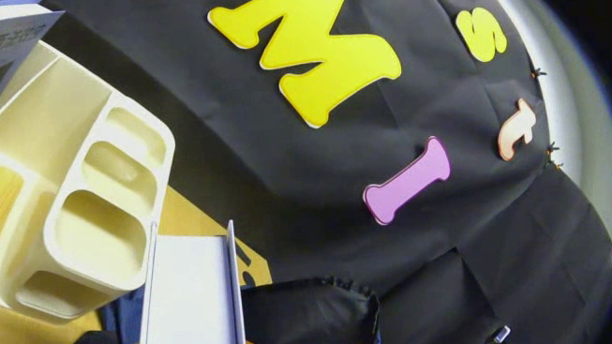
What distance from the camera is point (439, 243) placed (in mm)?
847

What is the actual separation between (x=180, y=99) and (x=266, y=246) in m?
0.518

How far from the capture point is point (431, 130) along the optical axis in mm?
760

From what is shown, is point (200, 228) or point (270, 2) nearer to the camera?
point (270, 2)

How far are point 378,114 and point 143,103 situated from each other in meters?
0.508

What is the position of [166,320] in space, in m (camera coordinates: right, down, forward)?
(-0.051, 0.066, 0.093)

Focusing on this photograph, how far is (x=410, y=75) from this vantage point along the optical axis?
660mm

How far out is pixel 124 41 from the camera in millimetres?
419

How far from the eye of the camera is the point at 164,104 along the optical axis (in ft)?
1.672

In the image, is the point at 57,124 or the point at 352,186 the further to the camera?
the point at 352,186

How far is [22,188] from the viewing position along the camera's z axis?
246 mm

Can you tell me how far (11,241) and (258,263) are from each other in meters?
0.647

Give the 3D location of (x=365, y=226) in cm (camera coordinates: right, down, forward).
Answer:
(17.5, 16.2, 82.2)

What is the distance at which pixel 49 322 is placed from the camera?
0.579ft

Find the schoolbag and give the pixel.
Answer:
(312, 321)

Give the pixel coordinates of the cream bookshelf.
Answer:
[60,190]

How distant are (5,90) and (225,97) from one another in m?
0.399

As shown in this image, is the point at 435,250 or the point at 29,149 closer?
the point at 29,149

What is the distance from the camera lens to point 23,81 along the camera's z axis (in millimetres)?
208
